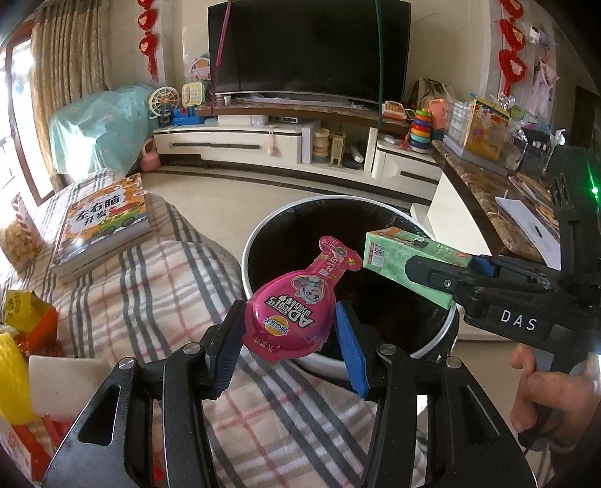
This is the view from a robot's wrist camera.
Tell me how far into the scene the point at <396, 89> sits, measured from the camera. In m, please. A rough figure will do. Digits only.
0.93
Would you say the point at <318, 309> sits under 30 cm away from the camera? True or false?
True
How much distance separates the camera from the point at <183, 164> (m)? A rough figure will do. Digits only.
1.51
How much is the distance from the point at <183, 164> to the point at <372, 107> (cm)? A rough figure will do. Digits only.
133
